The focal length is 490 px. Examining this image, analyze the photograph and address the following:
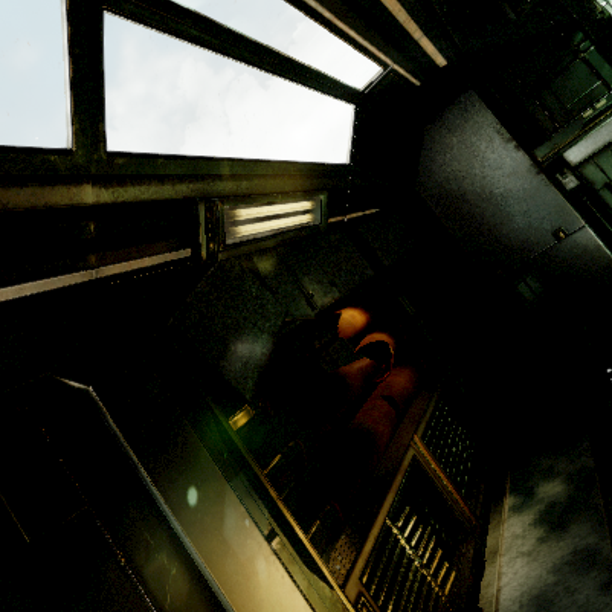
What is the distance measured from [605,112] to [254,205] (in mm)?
6211

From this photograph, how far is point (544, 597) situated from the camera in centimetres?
290

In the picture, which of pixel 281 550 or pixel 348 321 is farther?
pixel 348 321

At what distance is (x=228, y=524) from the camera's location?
1.95 m

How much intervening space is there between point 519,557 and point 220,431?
7.45 feet

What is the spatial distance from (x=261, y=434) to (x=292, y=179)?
2.12 m

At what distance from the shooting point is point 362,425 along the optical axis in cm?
349

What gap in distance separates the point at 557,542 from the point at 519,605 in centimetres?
51

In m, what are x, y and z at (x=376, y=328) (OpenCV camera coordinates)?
(0.62, 0.21, 4.63)

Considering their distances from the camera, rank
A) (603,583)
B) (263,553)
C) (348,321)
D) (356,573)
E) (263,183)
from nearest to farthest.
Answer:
(263,553)
(356,573)
(603,583)
(263,183)
(348,321)

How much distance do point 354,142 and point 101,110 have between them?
355cm

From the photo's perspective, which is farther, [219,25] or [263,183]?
[263,183]

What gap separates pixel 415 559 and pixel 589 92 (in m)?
7.04

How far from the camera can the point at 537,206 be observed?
25.8ft

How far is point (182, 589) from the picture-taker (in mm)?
1712

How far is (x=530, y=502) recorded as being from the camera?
3813 mm

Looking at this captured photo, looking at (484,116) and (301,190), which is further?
(484,116)

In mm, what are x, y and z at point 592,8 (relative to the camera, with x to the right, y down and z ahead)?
(3835, -4051, 7050)

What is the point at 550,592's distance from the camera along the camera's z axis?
2904 millimetres

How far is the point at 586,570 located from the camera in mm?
2903

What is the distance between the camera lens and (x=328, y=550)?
2750 millimetres

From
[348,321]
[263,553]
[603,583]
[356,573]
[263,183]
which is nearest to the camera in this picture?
[263,553]

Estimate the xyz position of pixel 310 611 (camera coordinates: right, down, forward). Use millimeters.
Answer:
(4, 1242, 2015)
